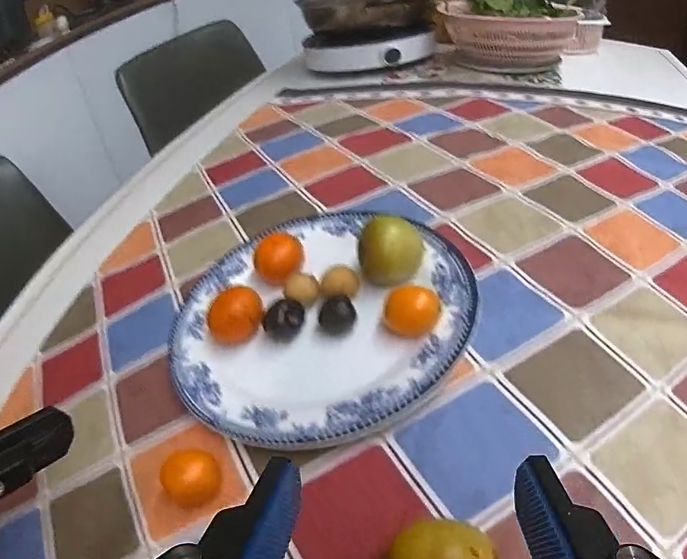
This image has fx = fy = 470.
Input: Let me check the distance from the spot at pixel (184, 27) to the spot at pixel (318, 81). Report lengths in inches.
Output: Roughly 32.5 in in a straight line.
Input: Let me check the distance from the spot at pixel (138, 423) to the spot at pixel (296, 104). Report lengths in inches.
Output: Roughly 22.1 in in a straight line.
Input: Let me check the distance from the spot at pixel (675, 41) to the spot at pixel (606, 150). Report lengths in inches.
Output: Roughly 81.3 in in a straight line.
